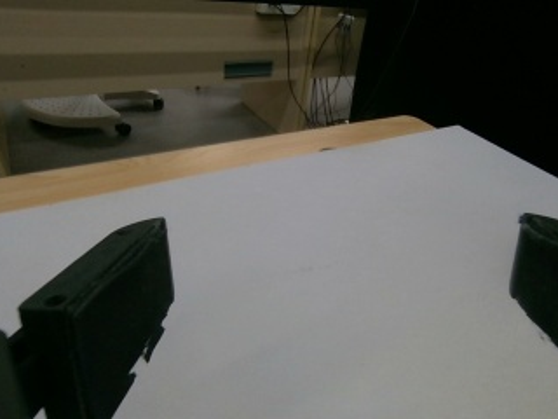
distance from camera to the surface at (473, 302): 30 centimeters.
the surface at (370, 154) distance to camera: 50 centimeters.
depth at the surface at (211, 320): 27 centimeters.
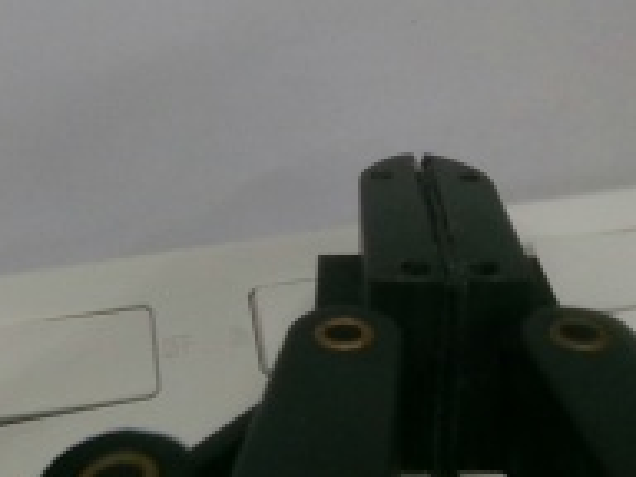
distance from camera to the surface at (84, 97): 16 centimeters.
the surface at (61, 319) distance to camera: 11 centimeters.
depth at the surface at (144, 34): 17 centimeters.
